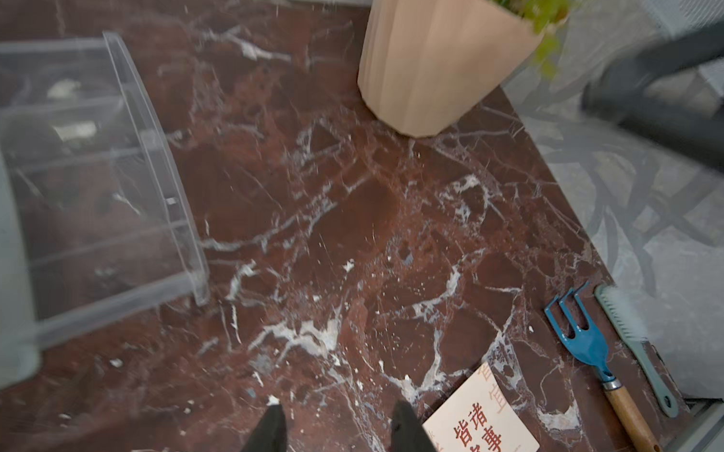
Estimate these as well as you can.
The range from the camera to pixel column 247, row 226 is 32.3 cm.
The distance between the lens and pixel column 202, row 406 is 24.8 cm.
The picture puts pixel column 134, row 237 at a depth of 27.7 cm.
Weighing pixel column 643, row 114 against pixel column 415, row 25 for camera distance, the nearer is pixel column 643, row 114.
